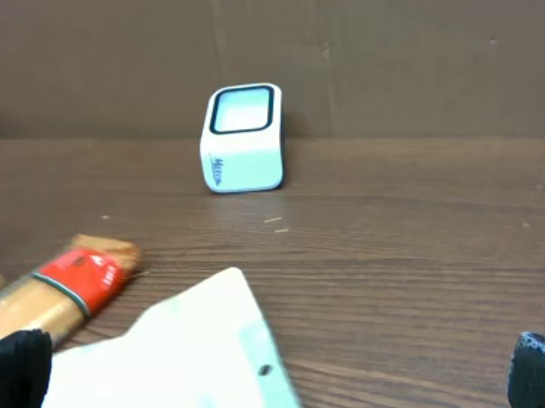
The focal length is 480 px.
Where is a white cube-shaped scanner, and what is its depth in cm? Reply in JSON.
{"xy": [243, 143], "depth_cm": 51.7}
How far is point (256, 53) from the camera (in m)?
0.635
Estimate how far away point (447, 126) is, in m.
0.598
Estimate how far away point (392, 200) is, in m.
0.481
